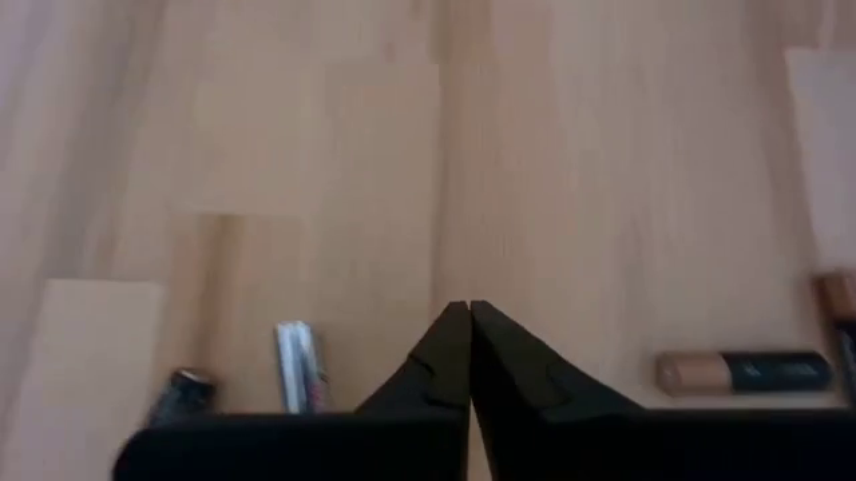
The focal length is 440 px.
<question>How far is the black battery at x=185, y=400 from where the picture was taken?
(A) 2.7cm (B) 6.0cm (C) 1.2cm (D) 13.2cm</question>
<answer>(D) 13.2cm</answer>
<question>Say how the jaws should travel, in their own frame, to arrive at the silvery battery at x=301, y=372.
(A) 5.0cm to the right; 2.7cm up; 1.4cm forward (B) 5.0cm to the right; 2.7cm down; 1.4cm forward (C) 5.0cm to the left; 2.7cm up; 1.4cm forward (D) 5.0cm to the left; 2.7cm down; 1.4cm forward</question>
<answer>(D) 5.0cm to the left; 2.7cm down; 1.4cm forward</answer>
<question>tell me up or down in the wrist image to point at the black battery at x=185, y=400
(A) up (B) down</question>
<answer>(B) down</answer>
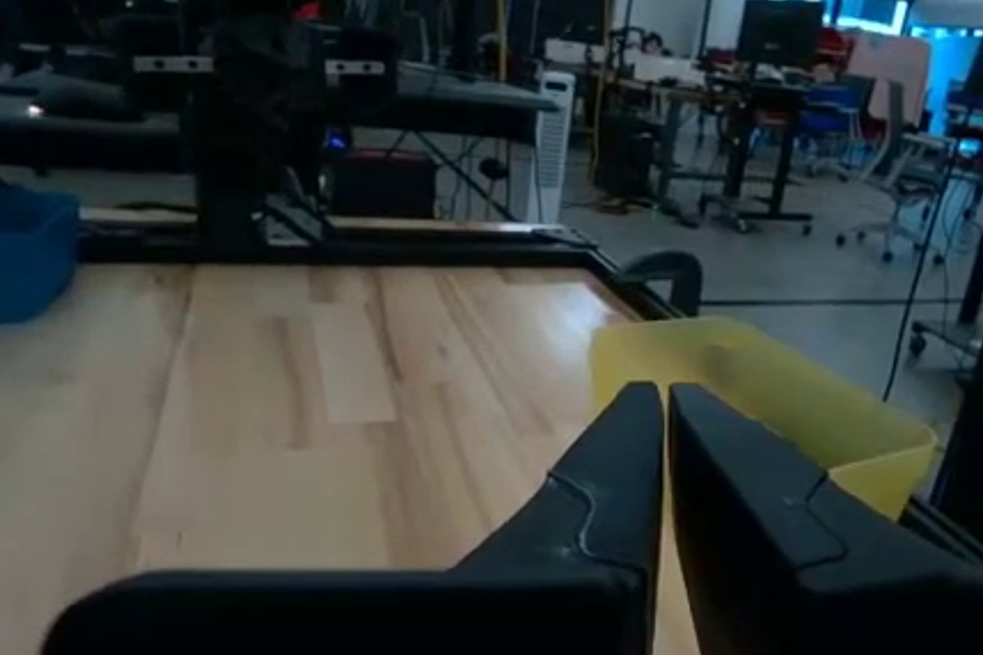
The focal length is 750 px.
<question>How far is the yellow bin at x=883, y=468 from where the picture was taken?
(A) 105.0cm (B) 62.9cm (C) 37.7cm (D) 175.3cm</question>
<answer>(C) 37.7cm</answer>
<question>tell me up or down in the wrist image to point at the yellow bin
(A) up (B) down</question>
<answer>(B) down</answer>
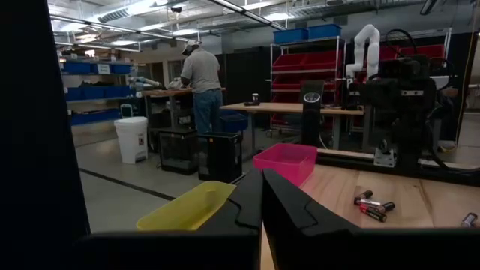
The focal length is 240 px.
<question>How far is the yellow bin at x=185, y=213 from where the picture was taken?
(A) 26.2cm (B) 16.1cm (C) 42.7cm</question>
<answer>(C) 42.7cm</answer>
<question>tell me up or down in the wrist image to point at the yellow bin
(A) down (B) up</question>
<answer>(A) down</answer>
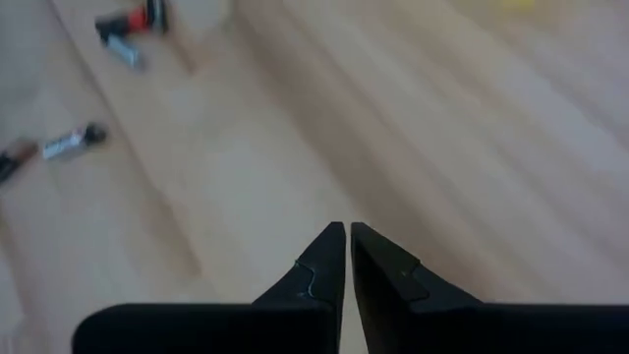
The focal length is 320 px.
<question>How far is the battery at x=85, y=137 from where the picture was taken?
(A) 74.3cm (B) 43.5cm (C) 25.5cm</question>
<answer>(C) 25.5cm</answer>
